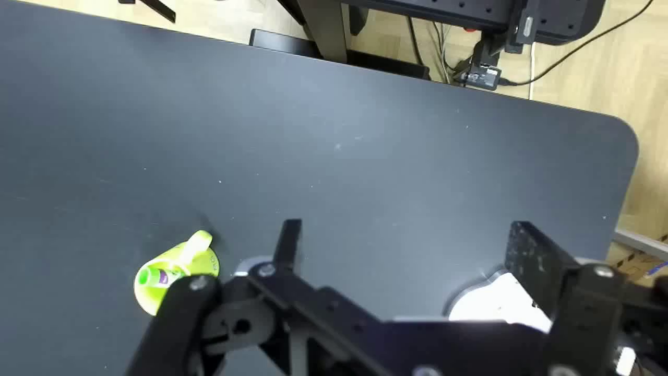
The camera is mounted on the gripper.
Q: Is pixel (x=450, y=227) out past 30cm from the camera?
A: Yes
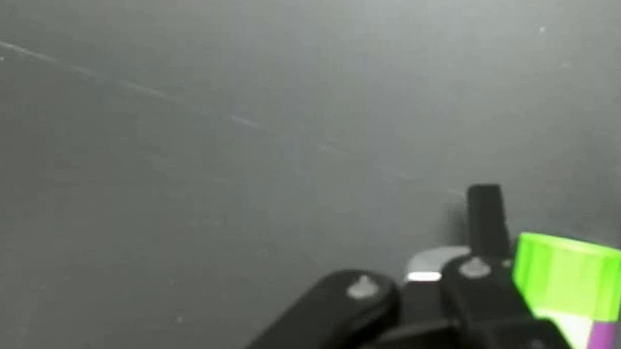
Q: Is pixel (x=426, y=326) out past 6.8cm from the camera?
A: Yes
